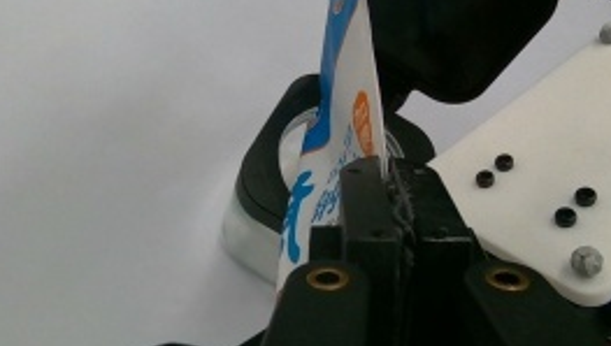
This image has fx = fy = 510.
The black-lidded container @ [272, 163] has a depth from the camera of 20.1 cm.
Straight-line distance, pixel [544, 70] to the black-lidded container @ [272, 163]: 28.5 cm.
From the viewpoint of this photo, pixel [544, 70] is 38.8 cm away.
